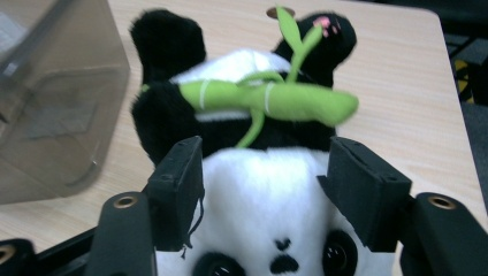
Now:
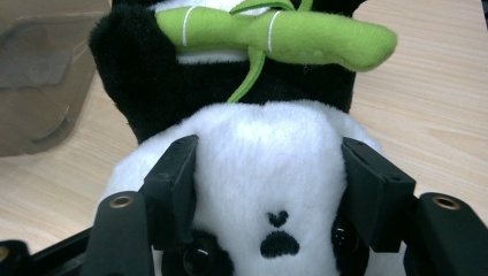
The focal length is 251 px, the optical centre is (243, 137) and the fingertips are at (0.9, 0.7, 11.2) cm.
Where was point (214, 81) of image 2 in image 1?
[226, 133]
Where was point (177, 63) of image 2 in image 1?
[197, 122]
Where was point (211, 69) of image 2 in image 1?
[223, 125]
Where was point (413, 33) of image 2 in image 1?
[391, 79]
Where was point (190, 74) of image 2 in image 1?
[206, 129]
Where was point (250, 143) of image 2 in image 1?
[261, 183]
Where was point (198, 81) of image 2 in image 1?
[213, 134]
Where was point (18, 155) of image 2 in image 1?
[53, 198]
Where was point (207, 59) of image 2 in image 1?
[220, 118]
